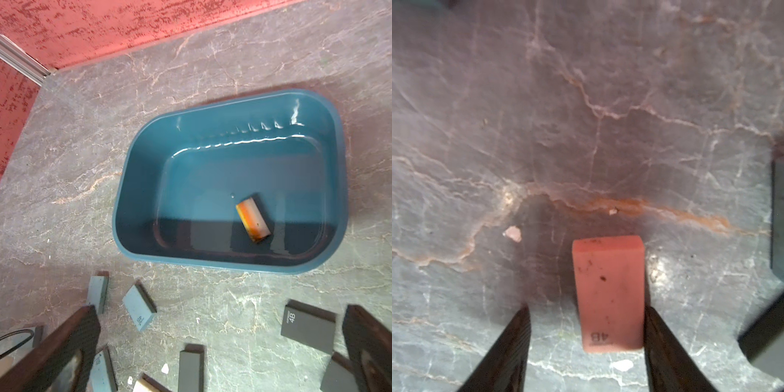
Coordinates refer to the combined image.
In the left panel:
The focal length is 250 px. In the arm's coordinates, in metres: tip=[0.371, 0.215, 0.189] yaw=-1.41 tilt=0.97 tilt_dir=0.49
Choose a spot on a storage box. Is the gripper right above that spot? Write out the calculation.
Storage box: at (135, 178)
Going straight down, the gripper lands at: (296, 312)
Offset right in the picture: about -0.175 m
Offset up in the picture: about 0.139 m
Picture right, in the arm's axes = (cos(yaw), sin(yaw)) = (cos(-1.41), sin(-1.41)) = (0.160, -0.987)
Picture up, in the arm's axes = (-sin(yaw), cos(yaw)) = (0.987, 0.160)
Move = offset right * picture right + offset up * picture up = -0.175 * (0.160, -0.987) + 0.139 * (0.987, 0.160) = (0.109, 0.195) m
Goal = tip + move = (0.371, 0.215) + (0.109, 0.195) = (0.480, 0.410) m
Length of the move = sqrt(0.109^2 + 0.195^2) = 0.223 m
Lined up (within 0.02 m)? 0.223 >= 0.02, so no
